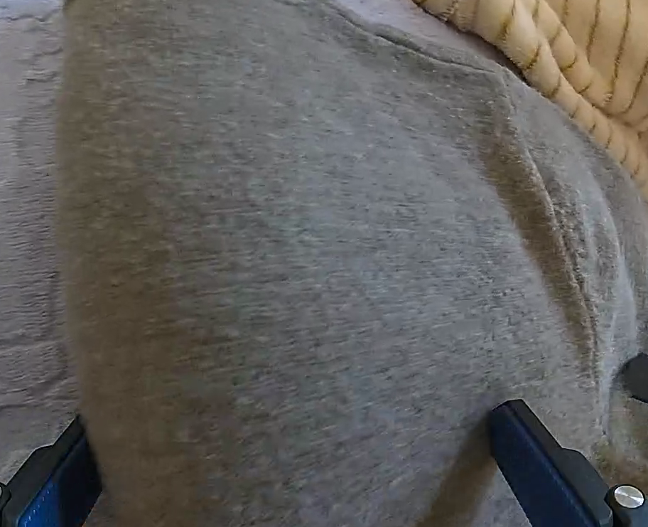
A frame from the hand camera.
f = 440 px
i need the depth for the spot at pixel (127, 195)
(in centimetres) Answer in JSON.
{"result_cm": 7.5}
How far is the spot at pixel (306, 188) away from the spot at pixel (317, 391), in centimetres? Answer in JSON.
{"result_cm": 4.1}
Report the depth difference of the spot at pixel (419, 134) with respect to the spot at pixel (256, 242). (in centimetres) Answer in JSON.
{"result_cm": 3.8}
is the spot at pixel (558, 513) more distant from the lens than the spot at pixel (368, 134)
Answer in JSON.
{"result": false}
